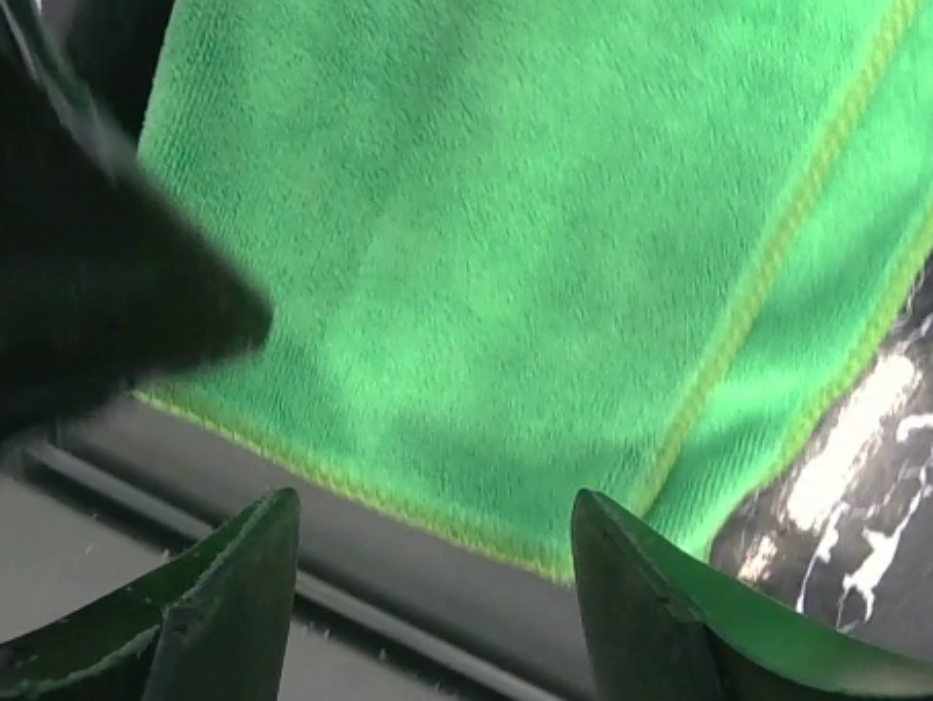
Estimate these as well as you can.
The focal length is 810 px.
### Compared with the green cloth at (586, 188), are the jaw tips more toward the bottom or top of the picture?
Bottom

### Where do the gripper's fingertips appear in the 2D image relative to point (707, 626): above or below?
Above

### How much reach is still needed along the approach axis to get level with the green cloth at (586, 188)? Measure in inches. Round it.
About 3in

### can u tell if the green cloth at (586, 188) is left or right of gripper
Right

